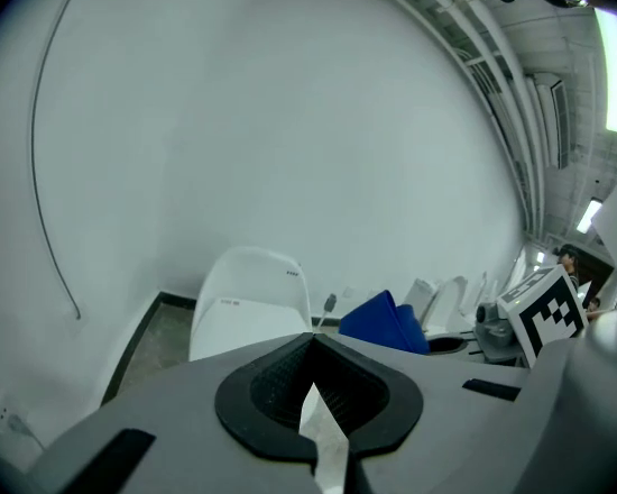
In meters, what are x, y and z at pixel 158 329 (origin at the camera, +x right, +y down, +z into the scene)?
(-0.821, 0.449, 0.681)

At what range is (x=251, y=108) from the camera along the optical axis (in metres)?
0.641

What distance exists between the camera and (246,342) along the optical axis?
458 mm

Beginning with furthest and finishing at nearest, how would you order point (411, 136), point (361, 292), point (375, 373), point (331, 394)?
point (361, 292) > point (411, 136) > point (331, 394) > point (375, 373)

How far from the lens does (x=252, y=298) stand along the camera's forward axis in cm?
63.6

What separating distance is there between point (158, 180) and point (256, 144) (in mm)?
516

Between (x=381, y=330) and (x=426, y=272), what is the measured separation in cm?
152.8

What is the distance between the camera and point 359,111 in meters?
0.761

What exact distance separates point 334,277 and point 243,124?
1.029 m

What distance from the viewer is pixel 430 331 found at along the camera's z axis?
34.89 inches

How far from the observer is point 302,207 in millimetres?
889

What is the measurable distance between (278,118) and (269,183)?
12.74 inches

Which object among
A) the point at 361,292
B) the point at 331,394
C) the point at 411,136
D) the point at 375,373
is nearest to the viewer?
the point at 375,373

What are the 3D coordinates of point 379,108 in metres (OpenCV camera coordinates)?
(0.407, -0.795, 0.771)

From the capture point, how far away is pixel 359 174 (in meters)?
0.897

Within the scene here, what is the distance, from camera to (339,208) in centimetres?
94.2

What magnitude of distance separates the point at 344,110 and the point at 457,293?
1.366m

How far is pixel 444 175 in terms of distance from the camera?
1.028 metres

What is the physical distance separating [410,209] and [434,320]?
772mm

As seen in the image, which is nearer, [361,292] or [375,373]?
[375,373]

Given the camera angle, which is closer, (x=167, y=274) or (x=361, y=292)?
(x=167, y=274)

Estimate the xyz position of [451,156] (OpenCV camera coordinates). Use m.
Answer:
(1.097, -0.701, 0.983)
